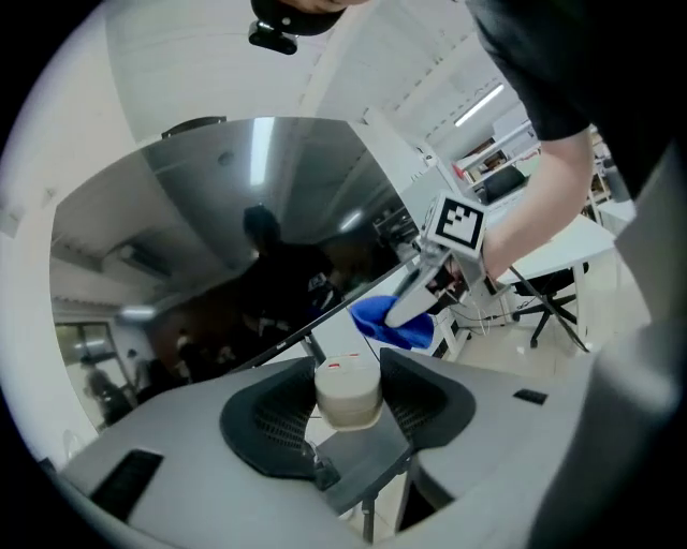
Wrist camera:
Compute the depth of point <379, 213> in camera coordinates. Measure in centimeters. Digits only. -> 51.3
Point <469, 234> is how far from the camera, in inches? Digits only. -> 5.9
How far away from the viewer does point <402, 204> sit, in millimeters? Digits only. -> 583
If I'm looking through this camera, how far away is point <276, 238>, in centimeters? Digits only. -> 35.2
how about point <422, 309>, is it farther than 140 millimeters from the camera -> yes
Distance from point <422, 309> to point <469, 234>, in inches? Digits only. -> 4.1
